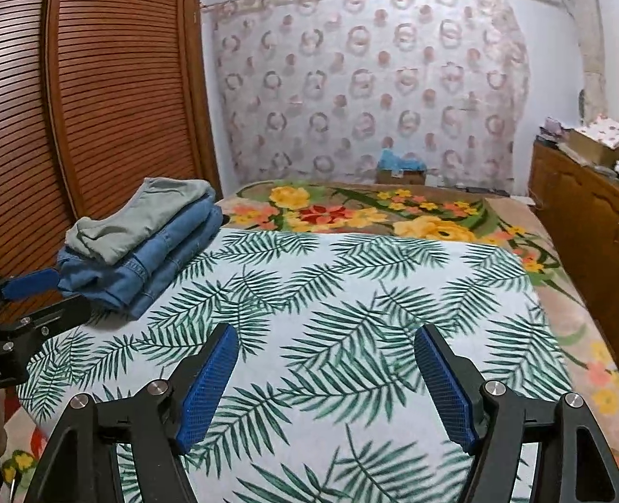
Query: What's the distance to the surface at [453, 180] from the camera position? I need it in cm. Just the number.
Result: 192.4
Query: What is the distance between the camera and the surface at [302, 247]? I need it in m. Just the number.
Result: 0.503
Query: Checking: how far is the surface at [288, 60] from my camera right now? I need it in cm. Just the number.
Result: 183.0
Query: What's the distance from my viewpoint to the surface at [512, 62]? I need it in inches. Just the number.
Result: 53.5
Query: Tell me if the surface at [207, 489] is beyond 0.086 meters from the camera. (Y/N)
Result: Y
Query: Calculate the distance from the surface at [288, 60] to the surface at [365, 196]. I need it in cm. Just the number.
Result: 121.9
